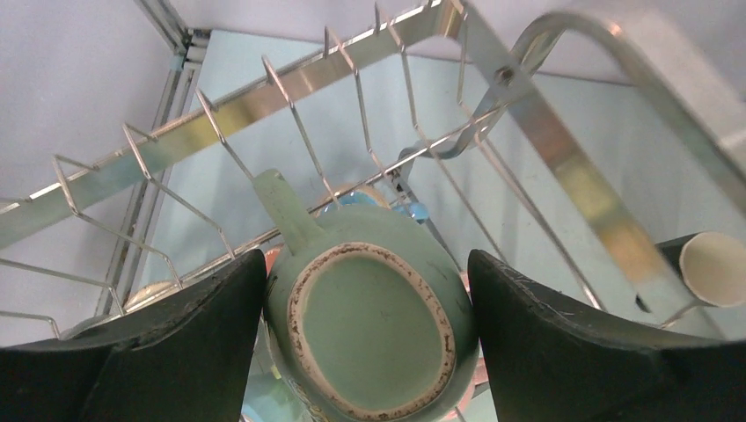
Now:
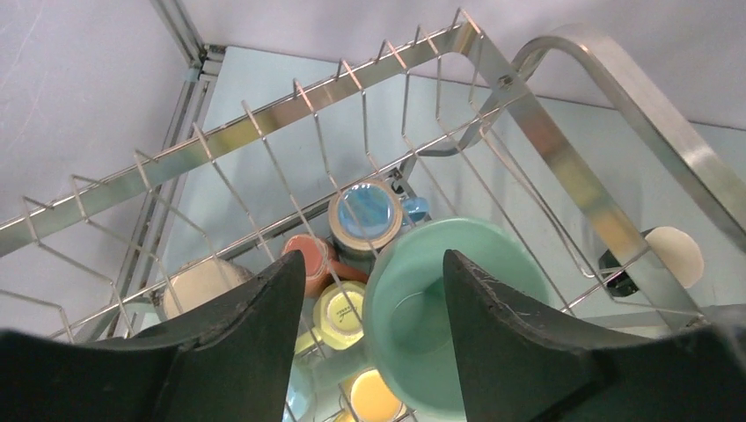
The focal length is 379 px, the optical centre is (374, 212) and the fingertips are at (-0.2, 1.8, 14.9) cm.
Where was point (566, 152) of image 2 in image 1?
[576, 158]
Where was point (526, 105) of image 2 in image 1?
[530, 104]
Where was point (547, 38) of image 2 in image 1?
[560, 15]
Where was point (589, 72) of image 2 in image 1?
[619, 64]
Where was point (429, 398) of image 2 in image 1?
out of view
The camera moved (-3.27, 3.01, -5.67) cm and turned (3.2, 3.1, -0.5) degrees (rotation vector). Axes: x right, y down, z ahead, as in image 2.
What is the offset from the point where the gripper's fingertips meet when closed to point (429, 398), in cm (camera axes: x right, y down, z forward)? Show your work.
In image 1: out of view, so can't triangulate
Depth: about 18.0 cm
Right of the camera = (x - centre x) * depth / focal length = (429 - 374) * 18.0 / 379 = 2.6 cm
Down from the camera = (y - centre y) * depth / focal length = (398 - 212) * 18.0 / 379 = 8.8 cm
From the fingertips = (right, down, depth) - fingertips = (2.6, 8.8, 18.0) - (-0.2, 1.8, 14.9) = (2.8, 7.0, 3.1) cm
Between the fingers? no
